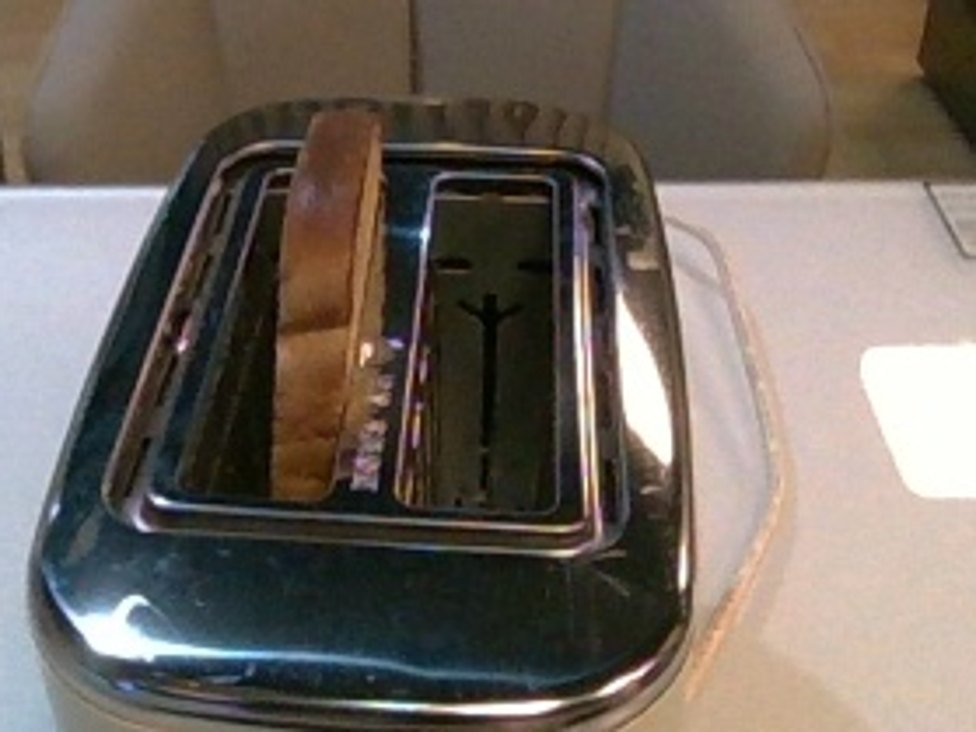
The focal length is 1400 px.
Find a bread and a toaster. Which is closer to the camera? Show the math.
Bread: pixel (334, 239), depth ≈ 35.5 cm
Toaster: pixel (365, 719), depth ≈ 27.7 cm
Depths: 27.7 < 35.5
Answer: toaster
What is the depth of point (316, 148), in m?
0.384
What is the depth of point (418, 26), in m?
0.932
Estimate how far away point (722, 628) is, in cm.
51.1
